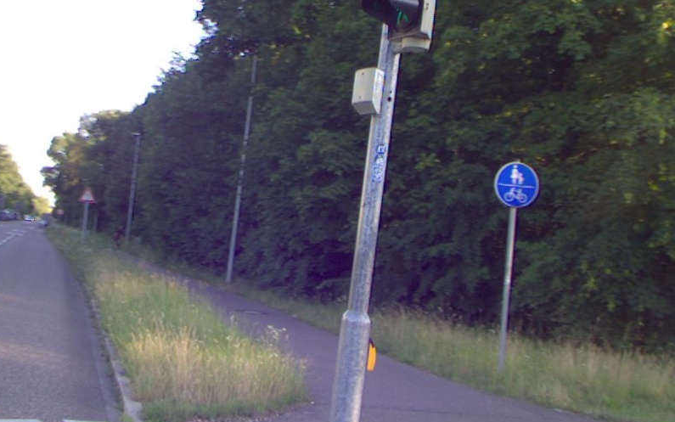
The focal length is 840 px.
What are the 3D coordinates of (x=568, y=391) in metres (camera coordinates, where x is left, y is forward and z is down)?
(-2.84, 11.22, 2.19)

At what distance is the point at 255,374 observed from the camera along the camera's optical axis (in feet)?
26.8

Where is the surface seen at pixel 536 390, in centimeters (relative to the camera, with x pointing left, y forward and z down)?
(-244, 1117, 218)

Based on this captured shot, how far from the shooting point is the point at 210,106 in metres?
36.2

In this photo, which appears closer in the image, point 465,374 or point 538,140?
point 465,374

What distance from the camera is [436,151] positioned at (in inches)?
818

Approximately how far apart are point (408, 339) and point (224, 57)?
52.5ft

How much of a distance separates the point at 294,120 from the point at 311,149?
1.31 meters

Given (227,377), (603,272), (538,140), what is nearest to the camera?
(227,377)

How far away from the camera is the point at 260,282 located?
26.7 m

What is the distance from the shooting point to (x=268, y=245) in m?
24.8

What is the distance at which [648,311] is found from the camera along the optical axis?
1837cm

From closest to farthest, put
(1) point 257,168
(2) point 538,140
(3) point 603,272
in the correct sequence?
(3) point 603,272
(2) point 538,140
(1) point 257,168

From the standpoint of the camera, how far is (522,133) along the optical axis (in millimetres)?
19784

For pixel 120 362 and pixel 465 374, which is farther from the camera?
pixel 465 374

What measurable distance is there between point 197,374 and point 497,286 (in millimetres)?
12953

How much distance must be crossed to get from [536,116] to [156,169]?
2742 cm

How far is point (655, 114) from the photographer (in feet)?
48.0

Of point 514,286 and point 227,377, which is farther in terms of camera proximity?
point 514,286

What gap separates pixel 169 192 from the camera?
140 feet

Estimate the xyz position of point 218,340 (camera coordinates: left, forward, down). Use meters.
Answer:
(1.51, 10.48, 1.57)

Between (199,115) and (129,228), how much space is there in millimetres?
29188

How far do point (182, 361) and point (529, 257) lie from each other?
10.9m
